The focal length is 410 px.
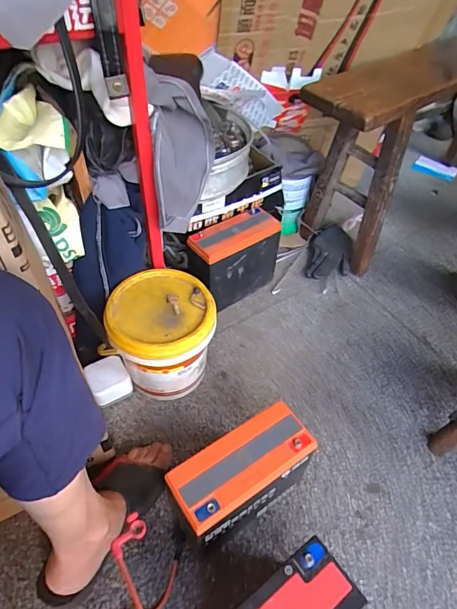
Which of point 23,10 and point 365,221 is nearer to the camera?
point 23,10

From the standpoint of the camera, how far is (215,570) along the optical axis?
56.2cm

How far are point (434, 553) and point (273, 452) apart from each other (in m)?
0.312

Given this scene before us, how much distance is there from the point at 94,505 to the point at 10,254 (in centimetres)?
31.1

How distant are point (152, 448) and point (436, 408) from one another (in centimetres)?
51.0

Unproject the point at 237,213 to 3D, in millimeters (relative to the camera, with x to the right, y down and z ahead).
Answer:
(18, -189, 844)

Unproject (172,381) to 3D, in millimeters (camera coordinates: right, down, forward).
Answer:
(-92, 128, 678)

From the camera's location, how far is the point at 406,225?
3.771 ft

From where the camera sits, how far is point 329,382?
0.771 m

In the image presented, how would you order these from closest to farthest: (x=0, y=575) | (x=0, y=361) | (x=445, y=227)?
(x=0, y=361) < (x=0, y=575) < (x=445, y=227)

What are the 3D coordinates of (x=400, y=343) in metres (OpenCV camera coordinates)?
(0.353, 0.081, 0.841)

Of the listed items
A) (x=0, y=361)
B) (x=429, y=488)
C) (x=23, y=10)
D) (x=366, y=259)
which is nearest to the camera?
(x=0, y=361)

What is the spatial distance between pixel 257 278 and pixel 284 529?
18.53 inches

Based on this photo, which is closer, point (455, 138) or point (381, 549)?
point (381, 549)

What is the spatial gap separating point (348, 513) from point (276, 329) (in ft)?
1.176

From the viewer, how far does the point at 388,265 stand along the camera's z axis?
40.03 inches

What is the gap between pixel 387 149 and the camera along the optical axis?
77.2cm

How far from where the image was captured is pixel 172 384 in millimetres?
683

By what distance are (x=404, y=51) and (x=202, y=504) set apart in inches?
40.30

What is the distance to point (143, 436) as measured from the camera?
0.678m

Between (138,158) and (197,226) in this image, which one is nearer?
(138,158)

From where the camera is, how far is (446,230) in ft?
3.801

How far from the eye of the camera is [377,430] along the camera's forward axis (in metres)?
0.711
